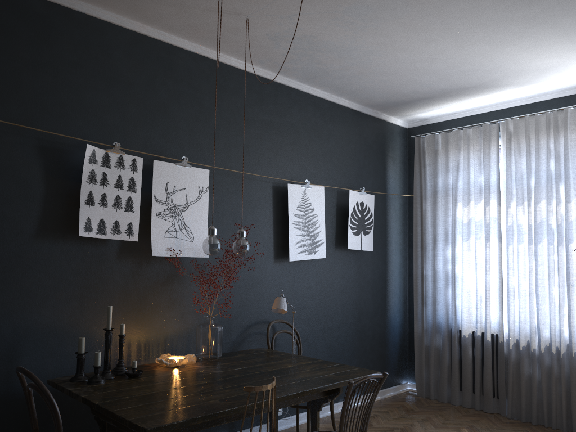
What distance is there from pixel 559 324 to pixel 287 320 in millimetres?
2345

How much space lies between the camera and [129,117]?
3340mm

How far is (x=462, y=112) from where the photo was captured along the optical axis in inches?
207

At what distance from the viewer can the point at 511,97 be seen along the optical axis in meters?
4.77

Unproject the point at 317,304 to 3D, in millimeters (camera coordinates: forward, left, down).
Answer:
(4562, -270, 737)

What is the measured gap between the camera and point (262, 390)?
222 cm

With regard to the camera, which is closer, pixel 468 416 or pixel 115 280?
pixel 115 280

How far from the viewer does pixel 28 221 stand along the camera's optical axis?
9.45 ft

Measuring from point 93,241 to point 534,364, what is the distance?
12.5ft

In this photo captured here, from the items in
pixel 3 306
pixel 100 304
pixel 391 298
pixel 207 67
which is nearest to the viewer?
pixel 3 306

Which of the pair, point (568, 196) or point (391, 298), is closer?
point (568, 196)

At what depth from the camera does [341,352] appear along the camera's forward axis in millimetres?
4773

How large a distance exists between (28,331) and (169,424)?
1289 mm

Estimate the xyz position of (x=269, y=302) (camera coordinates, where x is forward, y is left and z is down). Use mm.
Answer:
(4153, 152, 653)

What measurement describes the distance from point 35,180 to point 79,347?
1000 mm

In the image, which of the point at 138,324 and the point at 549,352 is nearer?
the point at 138,324

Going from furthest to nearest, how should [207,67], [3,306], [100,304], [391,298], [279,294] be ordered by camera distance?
[391,298] > [279,294] > [207,67] > [100,304] > [3,306]

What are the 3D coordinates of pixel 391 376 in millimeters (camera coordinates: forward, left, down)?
(5326, -1102, 1624)

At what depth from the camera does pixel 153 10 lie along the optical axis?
322 centimetres

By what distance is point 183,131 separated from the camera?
143 inches

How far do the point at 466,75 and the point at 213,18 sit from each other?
221 centimetres

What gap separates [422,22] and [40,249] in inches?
110

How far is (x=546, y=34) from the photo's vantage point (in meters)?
3.45
